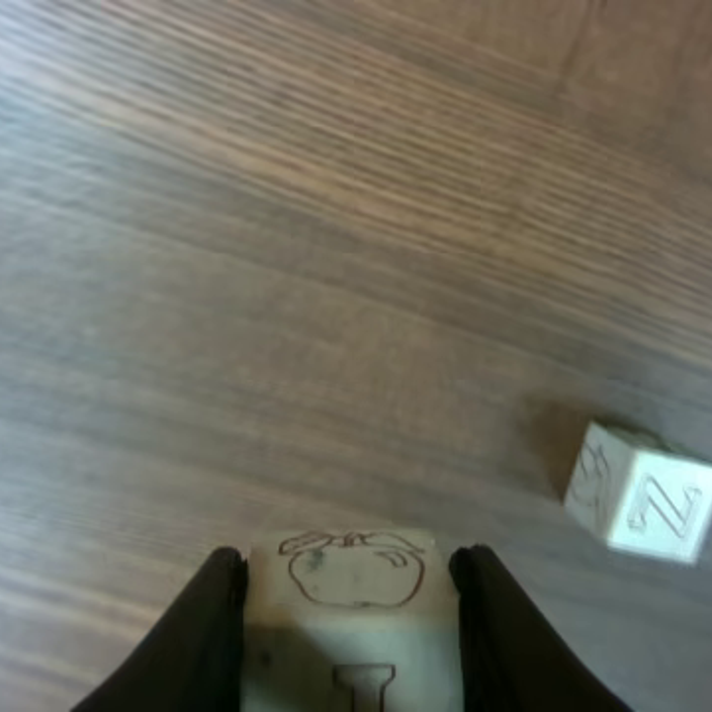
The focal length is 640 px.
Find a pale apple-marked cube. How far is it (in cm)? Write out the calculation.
Pixel: (645, 491)
Edge pixels: (625, 550), (661, 443)
Apparent size = √((661 − 625)² + (550 − 443)²) = 113 px
Actual size ≈ 3.3 cm
Distance = focal length × actual size / apparent size = 640 × 3.3 / 113 = 18.7 cm
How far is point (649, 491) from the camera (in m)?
0.186
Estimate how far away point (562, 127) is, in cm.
19.7
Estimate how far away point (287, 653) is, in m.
0.079
